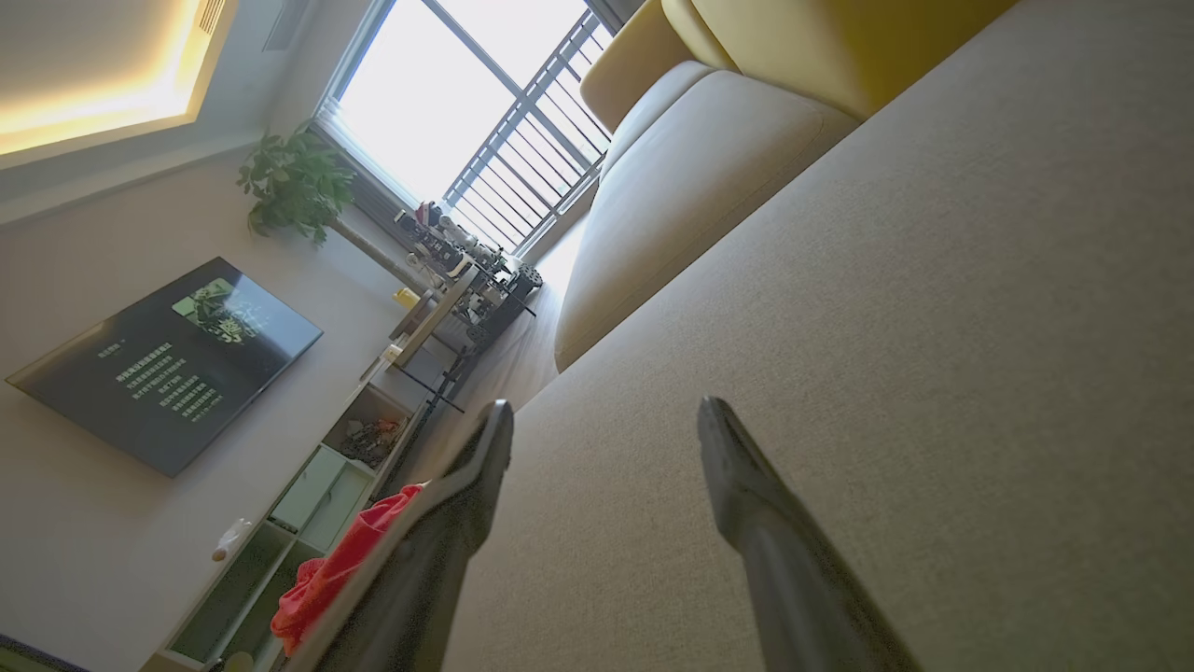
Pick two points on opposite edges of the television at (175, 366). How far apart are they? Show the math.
Physical span ≈ 77.4 cm
Edge pixels: (121, 311), (230, 423)
Apparent span = √((230 − 121)² + (423 − 311)²) = 156 px
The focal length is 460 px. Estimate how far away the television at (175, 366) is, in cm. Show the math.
Distance = focal length × physical span / apparent span = 460 × 77.4 / 156 = 228.2 cm
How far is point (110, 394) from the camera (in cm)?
200.9
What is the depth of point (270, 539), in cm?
200.4
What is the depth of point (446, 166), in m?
4.078
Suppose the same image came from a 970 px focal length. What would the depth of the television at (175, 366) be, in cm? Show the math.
Distance = focal length × physical span / apparent span = 970 × 77.4 / 156 = 481.3 cm
